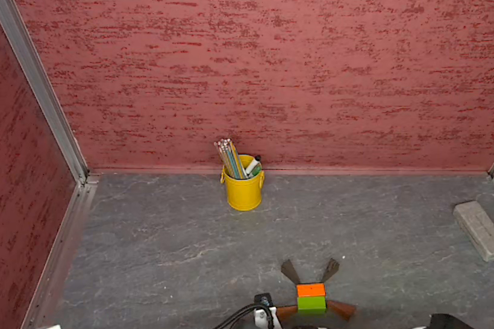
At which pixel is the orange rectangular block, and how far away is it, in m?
(303, 290), 0.970 m
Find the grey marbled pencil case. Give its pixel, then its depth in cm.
(476, 224), 108.6 cm
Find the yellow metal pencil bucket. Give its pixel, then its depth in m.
(244, 194), 1.119 m
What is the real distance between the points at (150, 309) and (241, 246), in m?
0.261
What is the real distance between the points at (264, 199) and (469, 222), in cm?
52.4
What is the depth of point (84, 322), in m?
0.947
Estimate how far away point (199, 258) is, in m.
1.053
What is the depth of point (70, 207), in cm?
121.5
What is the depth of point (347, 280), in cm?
102.4
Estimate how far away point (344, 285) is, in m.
1.010
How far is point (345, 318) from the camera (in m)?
0.953
